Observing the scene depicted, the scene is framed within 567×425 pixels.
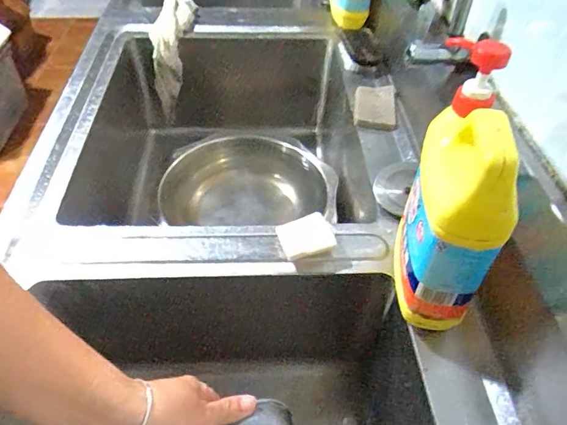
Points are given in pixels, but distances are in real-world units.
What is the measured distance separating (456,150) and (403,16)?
1.740 feet

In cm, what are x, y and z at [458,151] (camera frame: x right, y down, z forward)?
(16.0, -5.6, 40.0)

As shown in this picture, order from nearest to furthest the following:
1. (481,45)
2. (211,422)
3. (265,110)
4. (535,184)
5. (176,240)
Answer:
(211,422) < (535,184) < (176,240) < (481,45) < (265,110)

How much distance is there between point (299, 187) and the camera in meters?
0.89

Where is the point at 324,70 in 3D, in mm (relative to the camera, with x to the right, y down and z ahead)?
(97, -334, 1028)

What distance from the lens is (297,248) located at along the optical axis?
1.704ft

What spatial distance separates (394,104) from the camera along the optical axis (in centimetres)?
76.2

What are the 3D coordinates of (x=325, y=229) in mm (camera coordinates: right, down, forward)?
(50, 21, 523)

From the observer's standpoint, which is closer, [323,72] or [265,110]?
[323,72]

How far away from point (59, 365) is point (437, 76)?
62.6 cm

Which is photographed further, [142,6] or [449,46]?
[142,6]

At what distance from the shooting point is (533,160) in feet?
1.50

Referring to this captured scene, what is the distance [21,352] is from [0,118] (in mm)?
2217

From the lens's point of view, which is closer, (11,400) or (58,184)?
(11,400)

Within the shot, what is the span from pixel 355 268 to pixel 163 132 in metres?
0.69

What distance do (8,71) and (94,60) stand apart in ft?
5.46

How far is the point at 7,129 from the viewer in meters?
2.10

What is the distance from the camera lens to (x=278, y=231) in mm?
540

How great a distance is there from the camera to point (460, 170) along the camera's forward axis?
1.296 ft

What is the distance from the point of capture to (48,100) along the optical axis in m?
2.18

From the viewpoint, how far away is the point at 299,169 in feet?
2.94

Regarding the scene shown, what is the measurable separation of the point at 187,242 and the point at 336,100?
0.57 meters

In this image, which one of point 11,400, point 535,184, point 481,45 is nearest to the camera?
point 11,400
